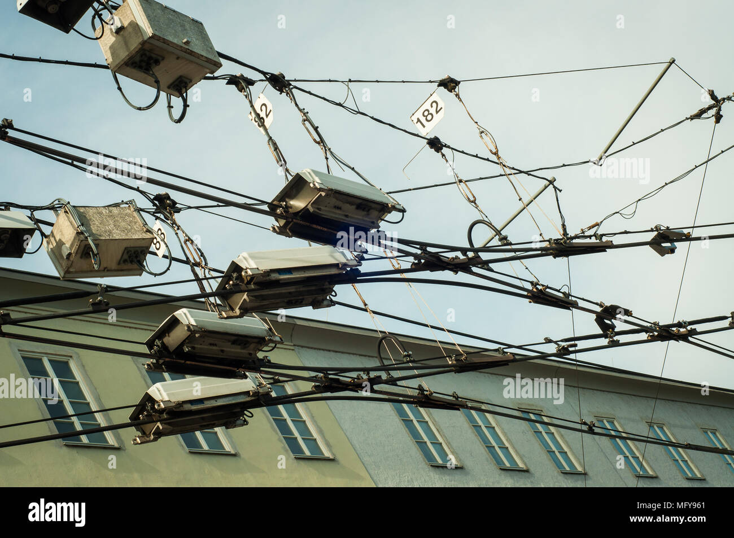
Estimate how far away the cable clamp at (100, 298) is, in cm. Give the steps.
Opposite edges: (99, 284), (99, 311)
Physical size ≈ 25.0 cm
Size in the image = 311 - 284 = 27 px
Focal length ≈ 810 px
Depth = focal length * physical size / size in the image = 810 * 25.0 / 27 = 750.0 cm
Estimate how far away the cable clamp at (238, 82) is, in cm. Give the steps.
Opposite edges: (226, 83), (255, 82)
Physical size ≈ 32.3 cm
Size in the image = sqrt((255 - 226)^2 + (83 - 82)^2) = 29 px
Depth = focal length * physical size / size in the image = 810 * 32.3 / 29 = 902.2 cm
